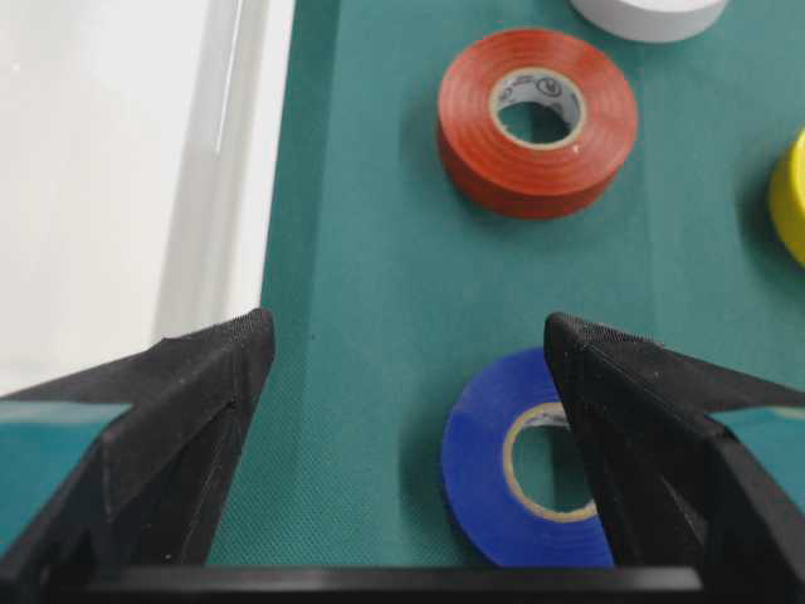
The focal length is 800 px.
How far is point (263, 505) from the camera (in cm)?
25.4
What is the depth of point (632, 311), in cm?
28.7
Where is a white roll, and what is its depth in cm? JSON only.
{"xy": [633, 19], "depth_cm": 32.4}
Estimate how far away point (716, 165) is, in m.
0.31
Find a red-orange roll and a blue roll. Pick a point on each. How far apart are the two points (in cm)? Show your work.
Red-orange roll: at (521, 179), depth ≈ 28.5 cm
Blue roll: at (512, 395), depth ≈ 25.5 cm
Difference across the image ≈ 7.4 cm
Depth difference = 28.5 - 25.5 = 3.0 cm
Distance = √(difference across the image² + depth difference²) = √(7.4² + 3.0²) = 8.0 cm
